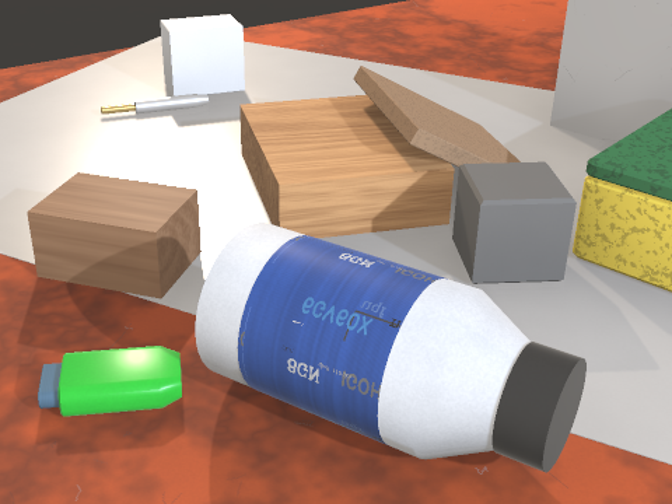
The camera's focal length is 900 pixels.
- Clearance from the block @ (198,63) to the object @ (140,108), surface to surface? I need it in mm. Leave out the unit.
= 13
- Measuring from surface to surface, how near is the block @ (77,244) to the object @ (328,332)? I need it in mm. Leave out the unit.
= 47
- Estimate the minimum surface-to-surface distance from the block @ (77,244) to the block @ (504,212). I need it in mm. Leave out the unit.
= 98
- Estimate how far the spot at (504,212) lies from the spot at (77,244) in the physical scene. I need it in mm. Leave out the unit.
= 149
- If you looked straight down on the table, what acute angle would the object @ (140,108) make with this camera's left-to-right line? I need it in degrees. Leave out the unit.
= 20
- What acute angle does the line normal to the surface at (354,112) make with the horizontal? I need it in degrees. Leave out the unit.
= 90
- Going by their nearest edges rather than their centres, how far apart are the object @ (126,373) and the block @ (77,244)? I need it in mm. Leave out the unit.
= 40
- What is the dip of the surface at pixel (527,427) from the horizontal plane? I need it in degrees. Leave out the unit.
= 75
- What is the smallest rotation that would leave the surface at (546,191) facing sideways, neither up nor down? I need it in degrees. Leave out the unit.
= 90
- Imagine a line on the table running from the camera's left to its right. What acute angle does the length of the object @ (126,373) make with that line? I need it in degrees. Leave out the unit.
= 10
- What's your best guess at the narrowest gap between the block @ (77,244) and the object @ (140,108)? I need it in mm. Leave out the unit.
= 128
